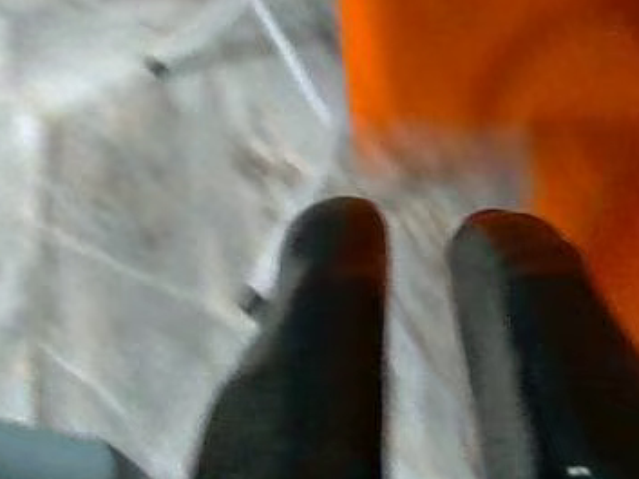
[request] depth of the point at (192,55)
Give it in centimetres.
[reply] 114.2 centimetres.
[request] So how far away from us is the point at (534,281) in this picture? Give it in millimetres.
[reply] 74 millimetres.
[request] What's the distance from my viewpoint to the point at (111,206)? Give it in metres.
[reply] 1.023 metres.
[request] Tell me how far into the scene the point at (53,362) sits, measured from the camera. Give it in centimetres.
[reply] 92.5 centimetres.
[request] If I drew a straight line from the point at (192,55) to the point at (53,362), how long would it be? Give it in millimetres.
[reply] 501 millimetres.
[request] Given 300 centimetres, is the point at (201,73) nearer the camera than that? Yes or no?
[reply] Yes.
